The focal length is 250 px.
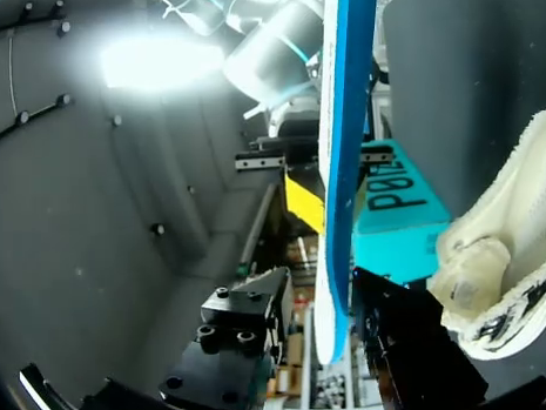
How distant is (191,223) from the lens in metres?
3.51

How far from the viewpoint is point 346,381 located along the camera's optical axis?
178.0 cm

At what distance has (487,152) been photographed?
191 mm

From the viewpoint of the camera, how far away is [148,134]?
2700mm

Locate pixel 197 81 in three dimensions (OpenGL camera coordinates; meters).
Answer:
(-1.308, 1.943, -3.577)

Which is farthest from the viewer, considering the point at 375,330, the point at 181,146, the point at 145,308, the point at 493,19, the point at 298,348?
the point at 181,146

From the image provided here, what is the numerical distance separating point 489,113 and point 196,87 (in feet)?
13.48

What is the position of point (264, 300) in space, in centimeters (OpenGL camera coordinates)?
(-0.4, -3.5, -8.6)

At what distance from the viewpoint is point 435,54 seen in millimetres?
262

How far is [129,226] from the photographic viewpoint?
249.5 cm

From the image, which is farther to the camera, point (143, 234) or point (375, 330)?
point (143, 234)

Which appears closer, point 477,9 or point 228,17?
point 477,9

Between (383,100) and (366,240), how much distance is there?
109.9 cm

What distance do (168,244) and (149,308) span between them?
0.90m

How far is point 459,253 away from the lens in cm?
14.2

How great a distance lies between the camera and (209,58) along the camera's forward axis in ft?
9.59

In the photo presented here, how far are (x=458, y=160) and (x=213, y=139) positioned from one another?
4.27 m

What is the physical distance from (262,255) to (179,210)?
188.0cm

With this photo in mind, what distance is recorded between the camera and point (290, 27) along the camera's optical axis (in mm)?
270

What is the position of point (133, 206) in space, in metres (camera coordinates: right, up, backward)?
(-1.628, -0.048, -2.548)

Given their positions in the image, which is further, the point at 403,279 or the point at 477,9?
the point at 403,279

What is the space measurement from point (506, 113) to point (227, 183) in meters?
4.63

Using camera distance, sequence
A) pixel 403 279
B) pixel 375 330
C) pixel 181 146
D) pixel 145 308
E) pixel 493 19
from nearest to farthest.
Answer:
pixel 375 330
pixel 493 19
pixel 403 279
pixel 145 308
pixel 181 146
